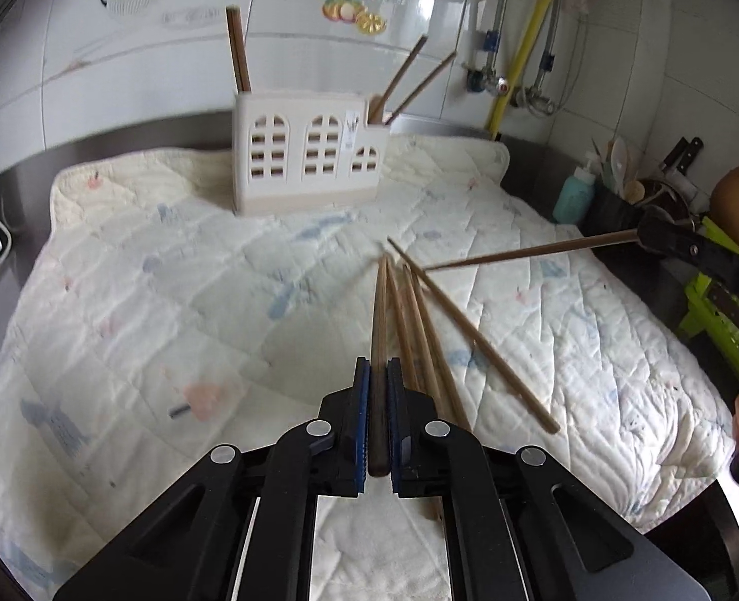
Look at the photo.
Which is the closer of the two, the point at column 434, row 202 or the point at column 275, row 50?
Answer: point at column 275, row 50
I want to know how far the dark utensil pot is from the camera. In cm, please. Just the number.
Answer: 41.2
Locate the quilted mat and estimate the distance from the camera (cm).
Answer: column 150, row 285, 22.4 cm
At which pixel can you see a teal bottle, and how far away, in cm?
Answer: column 573, row 194, 47.6 cm
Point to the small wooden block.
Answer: can't see any small wooden block
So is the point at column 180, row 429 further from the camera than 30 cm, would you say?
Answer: no
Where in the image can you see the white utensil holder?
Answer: column 306, row 156
